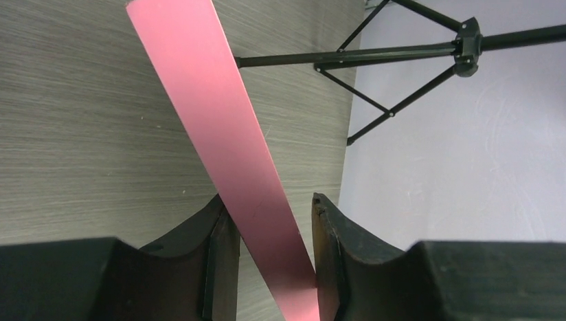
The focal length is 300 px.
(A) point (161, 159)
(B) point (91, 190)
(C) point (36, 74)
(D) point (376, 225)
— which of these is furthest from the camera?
(D) point (376, 225)

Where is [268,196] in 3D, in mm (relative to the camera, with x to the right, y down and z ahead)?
(-5, 14, 112)

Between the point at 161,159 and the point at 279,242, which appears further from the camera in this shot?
the point at 161,159

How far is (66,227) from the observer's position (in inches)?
11.99

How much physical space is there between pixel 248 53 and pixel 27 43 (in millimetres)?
253

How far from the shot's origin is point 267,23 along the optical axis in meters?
0.458

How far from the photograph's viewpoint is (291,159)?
533 mm

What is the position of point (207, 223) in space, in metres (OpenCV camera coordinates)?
(-0.025, 0.021, 0.099)

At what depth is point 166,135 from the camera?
0.368 m

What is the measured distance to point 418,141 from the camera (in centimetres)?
58.9

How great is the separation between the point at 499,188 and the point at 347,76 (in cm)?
34.8

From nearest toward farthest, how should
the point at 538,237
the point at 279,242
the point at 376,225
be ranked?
the point at 279,242 → the point at 538,237 → the point at 376,225

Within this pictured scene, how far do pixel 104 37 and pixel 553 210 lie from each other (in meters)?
0.653

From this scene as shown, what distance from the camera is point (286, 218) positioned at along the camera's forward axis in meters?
0.116

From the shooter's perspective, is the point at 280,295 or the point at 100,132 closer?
the point at 280,295

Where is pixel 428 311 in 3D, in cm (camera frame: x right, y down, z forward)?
(2.0, 2.0, 3.9)

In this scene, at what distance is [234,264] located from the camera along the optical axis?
110mm

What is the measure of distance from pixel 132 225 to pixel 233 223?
0.296 meters

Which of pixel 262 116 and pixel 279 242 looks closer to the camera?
pixel 279 242

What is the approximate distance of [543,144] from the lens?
0.459 meters

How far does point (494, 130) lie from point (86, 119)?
60.4 centimetres

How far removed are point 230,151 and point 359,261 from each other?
57 millimetres

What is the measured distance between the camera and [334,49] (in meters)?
0.582
